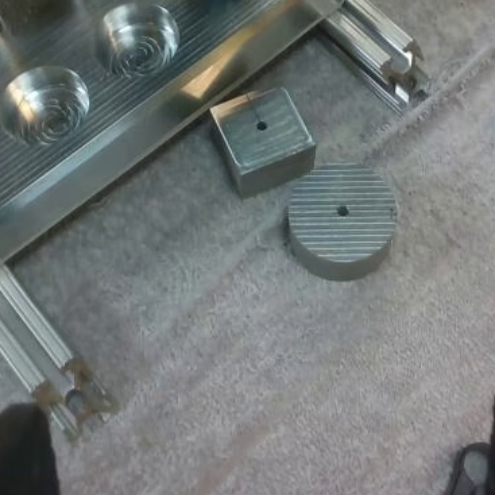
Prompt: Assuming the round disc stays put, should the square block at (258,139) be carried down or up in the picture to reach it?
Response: Down.

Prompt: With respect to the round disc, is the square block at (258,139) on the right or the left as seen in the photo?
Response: Left.

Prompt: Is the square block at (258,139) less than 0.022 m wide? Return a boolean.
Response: False

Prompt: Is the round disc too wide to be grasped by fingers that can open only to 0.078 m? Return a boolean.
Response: False

